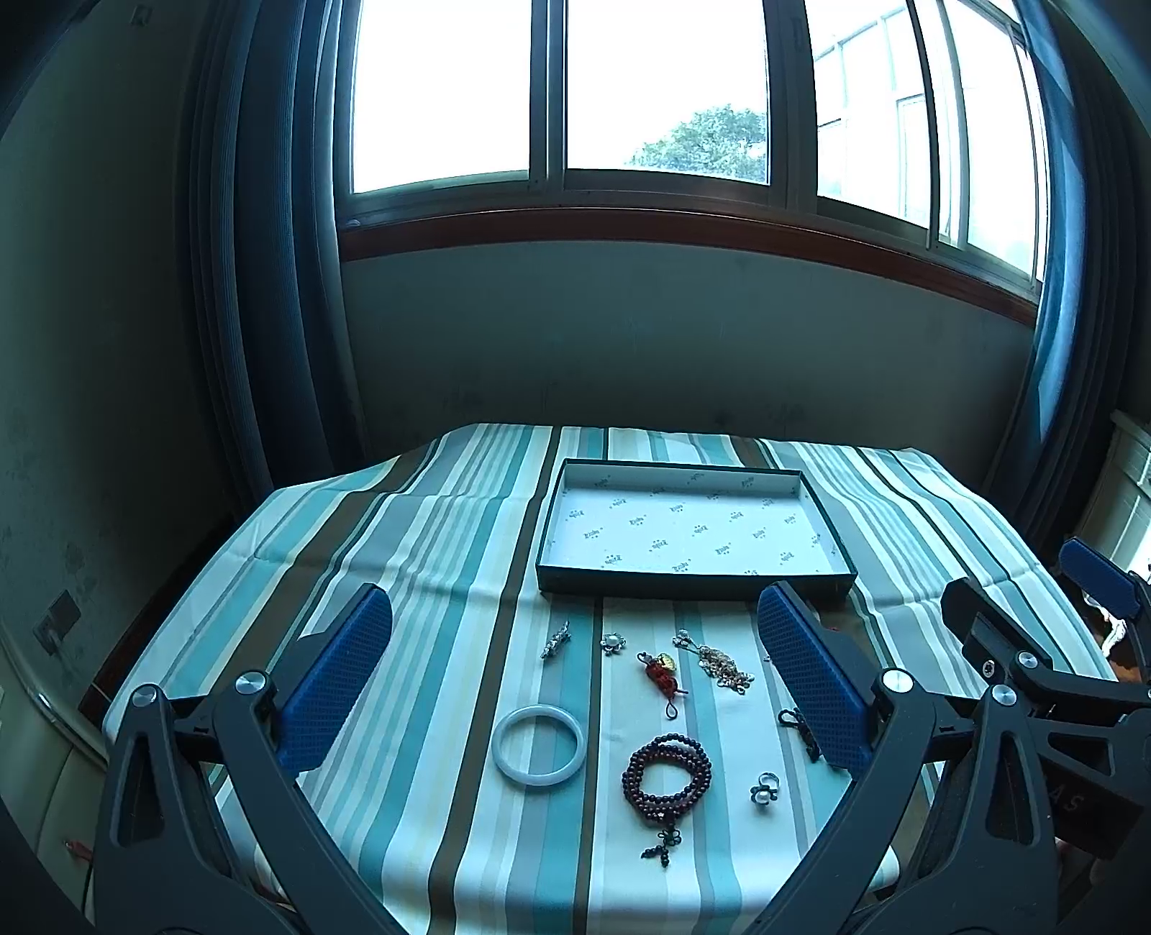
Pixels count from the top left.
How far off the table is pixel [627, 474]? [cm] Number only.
1.9
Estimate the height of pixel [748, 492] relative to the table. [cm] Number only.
0.0
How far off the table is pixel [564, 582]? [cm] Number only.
1.7
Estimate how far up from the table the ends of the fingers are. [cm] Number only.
23.3
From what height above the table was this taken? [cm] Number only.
32.9
